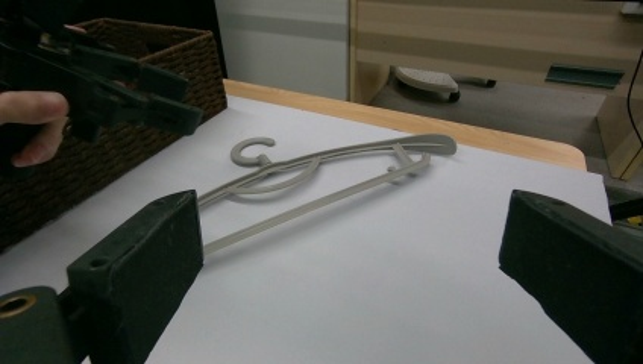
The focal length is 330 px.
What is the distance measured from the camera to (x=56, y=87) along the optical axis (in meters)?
0.208

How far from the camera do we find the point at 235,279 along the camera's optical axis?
287mm

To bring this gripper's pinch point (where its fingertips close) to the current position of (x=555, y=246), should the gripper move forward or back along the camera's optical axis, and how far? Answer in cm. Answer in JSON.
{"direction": "back", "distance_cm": 3.8}

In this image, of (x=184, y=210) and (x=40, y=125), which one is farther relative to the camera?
(x=40, y=125)

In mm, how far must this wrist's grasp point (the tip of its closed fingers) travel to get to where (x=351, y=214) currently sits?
235

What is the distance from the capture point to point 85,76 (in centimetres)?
21.6

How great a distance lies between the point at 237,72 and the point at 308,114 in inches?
58.32

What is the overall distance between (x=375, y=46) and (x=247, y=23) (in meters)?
0.654

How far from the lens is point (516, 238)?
0.087 metres

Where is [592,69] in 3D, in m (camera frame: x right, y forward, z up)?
(0.952, 1.149, 0.395)

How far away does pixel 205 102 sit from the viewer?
500 millimetres

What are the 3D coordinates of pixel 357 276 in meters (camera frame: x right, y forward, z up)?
(0.031, 0.285, -0.082)

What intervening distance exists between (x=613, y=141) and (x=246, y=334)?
5.702 ft

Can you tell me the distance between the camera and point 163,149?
1.487ft

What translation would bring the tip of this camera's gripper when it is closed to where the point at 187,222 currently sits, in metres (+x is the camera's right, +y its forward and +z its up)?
(-0.042, -0.032, -0.003)

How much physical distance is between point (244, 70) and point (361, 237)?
5.557 ft

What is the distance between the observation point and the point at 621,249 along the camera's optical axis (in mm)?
63

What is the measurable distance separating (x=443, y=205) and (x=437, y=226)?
34 millimetres

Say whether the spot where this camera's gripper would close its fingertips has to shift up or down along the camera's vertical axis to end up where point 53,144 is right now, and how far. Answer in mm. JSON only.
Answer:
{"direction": "up", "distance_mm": 35}

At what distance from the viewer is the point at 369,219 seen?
1.110ft

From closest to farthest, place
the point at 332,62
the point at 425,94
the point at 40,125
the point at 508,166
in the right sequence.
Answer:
the point at 40,125, the point at 508,166, the point at 332,62, the point at 425,94

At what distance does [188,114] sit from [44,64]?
88 millimetres

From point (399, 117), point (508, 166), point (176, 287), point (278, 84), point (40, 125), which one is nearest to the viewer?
point (176, 287)

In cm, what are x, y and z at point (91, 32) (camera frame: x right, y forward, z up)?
(-39.0, 55.7, 25.4)

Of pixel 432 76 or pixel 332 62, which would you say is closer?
pixel 332 62

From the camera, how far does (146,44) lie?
1.810 feet

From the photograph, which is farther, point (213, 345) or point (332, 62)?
point (332, 62)
